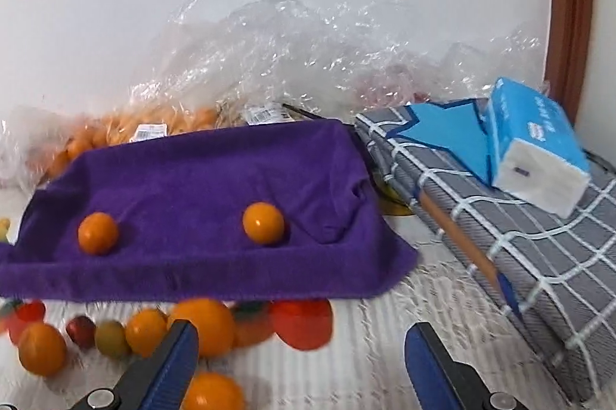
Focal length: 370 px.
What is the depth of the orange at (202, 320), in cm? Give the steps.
Real span ≈ 4.1 cm
Opposite edges: (184, 301), (230, 349)
Apparent span = sqrt((230 - 184)^2 + (349 - 301)^2) = 66 px
Distance from the camera = focal length * real span / apparent span = 370 * 4.1 / 66 = 23.0 cm
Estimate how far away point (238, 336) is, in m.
0.241
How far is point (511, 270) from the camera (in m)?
0.212
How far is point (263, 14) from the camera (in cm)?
43.9
